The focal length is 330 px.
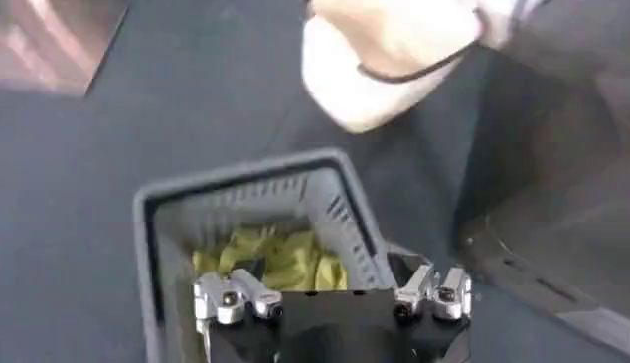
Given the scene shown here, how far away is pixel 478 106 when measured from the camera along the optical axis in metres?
1.022

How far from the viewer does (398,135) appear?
0.919 m

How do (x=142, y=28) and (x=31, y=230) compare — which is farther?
(x=142, y=28)

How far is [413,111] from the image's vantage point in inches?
38.16

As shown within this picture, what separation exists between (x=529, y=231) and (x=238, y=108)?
71.8 cm

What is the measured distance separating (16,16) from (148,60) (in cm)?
39.6

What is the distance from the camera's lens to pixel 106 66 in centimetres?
89.8

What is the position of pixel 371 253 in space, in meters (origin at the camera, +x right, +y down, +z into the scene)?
(0.081, 0.103, 0.469)

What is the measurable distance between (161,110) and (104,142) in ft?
0.506

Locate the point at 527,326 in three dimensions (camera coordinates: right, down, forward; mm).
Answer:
(453, 309, 688)

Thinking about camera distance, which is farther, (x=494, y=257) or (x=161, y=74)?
(x=161, y=74)

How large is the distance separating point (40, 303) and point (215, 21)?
0.882 m

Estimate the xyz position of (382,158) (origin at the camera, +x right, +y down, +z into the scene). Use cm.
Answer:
(17.8, -6.0, 87.2)

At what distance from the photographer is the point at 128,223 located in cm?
69.6

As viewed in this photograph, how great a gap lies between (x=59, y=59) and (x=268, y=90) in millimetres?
567

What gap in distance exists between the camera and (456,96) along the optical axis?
1.034 meters

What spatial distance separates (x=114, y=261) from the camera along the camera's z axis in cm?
65.1

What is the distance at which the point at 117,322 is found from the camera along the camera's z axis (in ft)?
1.955

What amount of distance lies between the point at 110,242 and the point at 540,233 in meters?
0.800

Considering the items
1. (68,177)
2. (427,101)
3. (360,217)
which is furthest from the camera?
(427,101)

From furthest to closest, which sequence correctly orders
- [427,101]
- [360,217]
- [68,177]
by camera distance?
[427,101] → [68,177] → [360,217]

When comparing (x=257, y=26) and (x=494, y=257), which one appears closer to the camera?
(x=494, y=257)

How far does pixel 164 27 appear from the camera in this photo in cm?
100.5
